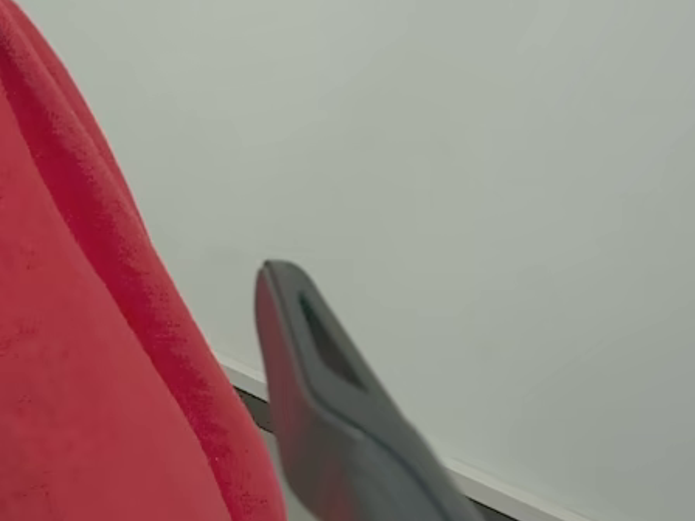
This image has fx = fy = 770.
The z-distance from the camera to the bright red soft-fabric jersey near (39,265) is 13.0 cm.
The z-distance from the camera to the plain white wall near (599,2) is 63.6 cm.
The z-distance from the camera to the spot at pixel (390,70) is 71.7 cm.
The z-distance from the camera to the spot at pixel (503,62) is 67.9 cm.
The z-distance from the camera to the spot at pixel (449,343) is 79.4 cm.
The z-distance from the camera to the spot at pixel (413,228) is 76.5 cm.
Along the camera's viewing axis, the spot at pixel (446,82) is 70.3 cm out.
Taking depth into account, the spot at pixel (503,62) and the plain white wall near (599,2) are 8.0 cm apart.
